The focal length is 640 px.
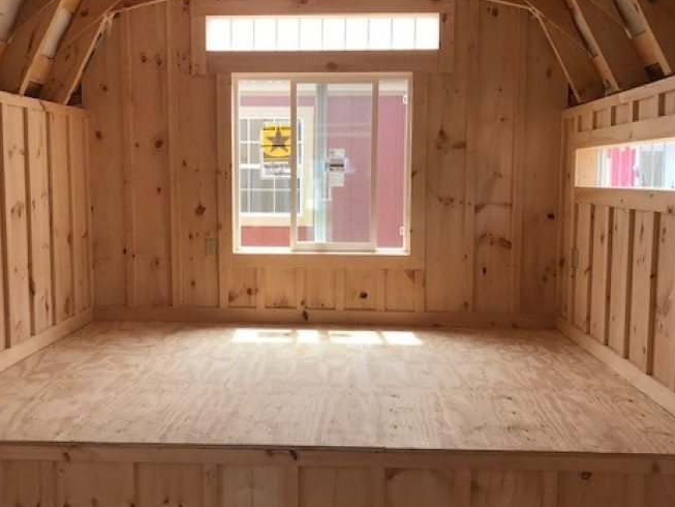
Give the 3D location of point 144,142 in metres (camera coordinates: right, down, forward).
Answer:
(-1.46, -0.84, 4.79)

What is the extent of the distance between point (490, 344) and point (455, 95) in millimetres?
1789

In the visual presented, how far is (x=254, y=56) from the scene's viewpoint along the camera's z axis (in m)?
4.68

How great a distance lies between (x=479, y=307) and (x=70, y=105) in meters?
3.42

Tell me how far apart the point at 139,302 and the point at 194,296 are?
17.4 inches

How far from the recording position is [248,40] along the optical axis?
15.7 ft

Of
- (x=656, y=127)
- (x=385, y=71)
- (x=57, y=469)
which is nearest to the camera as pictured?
(x=57, y=469)

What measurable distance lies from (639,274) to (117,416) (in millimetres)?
2715

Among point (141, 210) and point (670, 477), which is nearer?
point (670, 477)

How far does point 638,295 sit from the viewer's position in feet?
11.4

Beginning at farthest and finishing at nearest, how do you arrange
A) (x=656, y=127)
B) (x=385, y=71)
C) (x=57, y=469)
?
(x=385, y=71), (x=656, y=127), (x=57, y=469)

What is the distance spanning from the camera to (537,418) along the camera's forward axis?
299 cm

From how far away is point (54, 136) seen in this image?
4277mm

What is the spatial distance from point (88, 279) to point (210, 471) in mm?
2701

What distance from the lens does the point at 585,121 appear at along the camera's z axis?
427 centimetres

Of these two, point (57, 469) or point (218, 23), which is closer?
point (57, 469)

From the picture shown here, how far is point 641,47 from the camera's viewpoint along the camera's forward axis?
3587 millimetres

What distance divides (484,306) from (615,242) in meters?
1.29

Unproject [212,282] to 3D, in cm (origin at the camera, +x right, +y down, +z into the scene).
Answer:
(-96, 23, 489)

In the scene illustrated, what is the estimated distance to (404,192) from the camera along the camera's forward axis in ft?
15.9

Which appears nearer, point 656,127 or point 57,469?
point 57,469

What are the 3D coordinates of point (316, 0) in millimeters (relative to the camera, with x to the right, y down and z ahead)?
(-150, -1808, 4599)

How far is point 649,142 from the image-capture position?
3.45 metres
